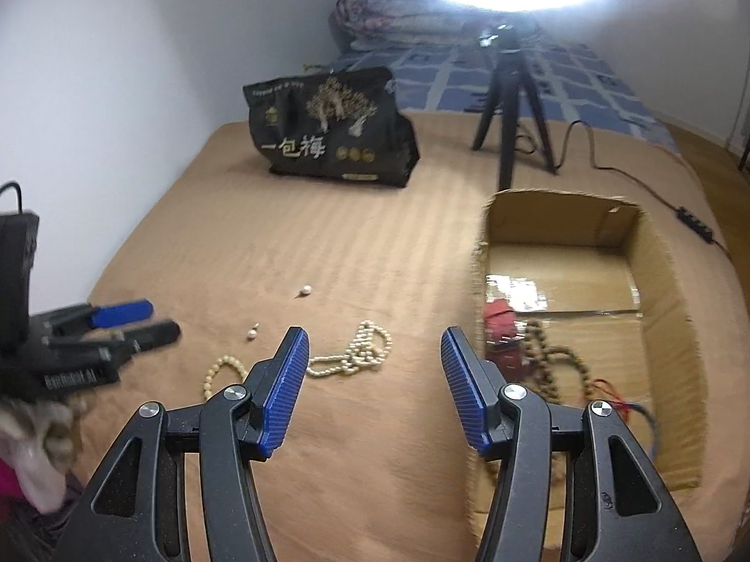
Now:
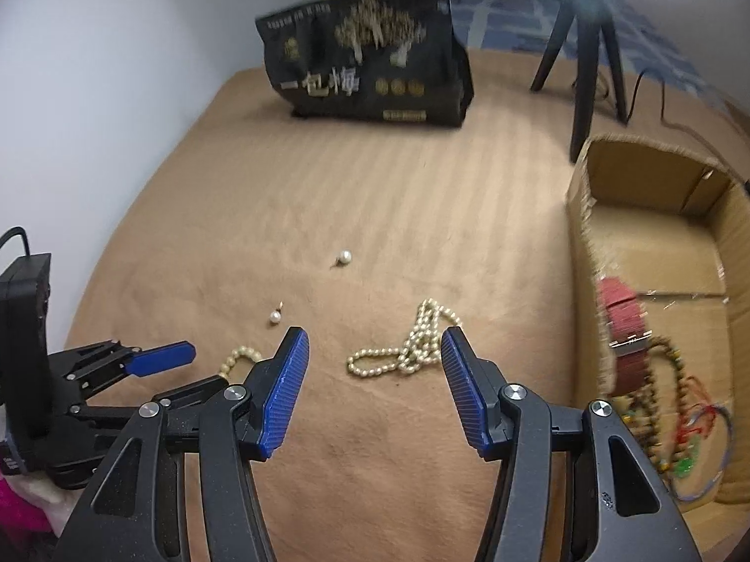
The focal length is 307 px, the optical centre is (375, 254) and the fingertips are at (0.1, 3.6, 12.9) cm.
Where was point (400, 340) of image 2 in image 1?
[343, 349]
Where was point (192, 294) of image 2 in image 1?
[182, 315]
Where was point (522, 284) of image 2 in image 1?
[440, 309]
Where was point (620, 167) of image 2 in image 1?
[524, 212]
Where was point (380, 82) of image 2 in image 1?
[341, 150]
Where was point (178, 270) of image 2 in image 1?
[169, 297]
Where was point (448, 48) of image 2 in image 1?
[392, 124]
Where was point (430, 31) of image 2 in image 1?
[380, 108]
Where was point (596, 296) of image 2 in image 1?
[475, 311]
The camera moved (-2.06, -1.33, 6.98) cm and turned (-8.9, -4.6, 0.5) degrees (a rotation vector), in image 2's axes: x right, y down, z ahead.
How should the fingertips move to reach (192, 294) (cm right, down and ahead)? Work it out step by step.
Same point in image 1: (182, 315)
Lens distortion: too large to triangulate
Estimated depth: about 25.5 cm
Right of the camera: about -17.5 cm
Down from the camera: about 3.8 cm
From the fingertips = (right, down, depth) - fingertips = (-17.5, 3.8, 25.5) - (0.1, 3.6, 12.9) = (-17.6, 0.2, 12.6) cm
Would closing now pinch that exact spot? no
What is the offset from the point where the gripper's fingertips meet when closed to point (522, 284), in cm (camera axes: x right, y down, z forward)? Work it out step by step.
Same point in image 1: (440, 309)
Lens distortion: too large to triangulate
Estimated depth: about 18.6 cm
Right of the camera: about 9.8 cm
Down from the camera: about 2.0 cm
From the fingertips = (right, down, depth) - fingertips = (9.8, 2.0, 18.6) - (0.1, 3.6, 12.9) = (9.7, -1.6, 5.7) cm
Would closing now pinch that exact spot? no
